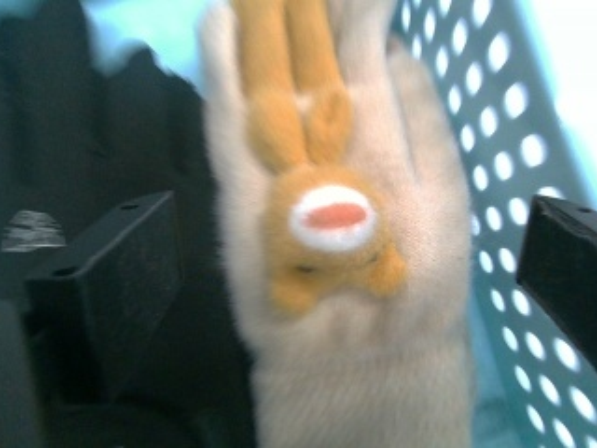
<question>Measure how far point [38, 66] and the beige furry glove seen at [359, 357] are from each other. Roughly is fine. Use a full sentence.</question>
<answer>Between point [38, 66] and the beige furry glove seen at [359, 357], the distance is 7 in.</answer>
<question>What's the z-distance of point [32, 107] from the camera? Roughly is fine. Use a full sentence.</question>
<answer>Point [32, 107] has a depth from the camera of 7 in.</answer>
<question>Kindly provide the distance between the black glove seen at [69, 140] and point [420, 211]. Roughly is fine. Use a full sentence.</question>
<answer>A straight line from the black glove seen at [69, 140] to point [420, 211] would be 5 in long.</answer>
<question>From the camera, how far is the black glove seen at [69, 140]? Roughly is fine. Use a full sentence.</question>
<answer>The picture puts the black glove seen at [69, 140] at a depth of 7 in.</answer>
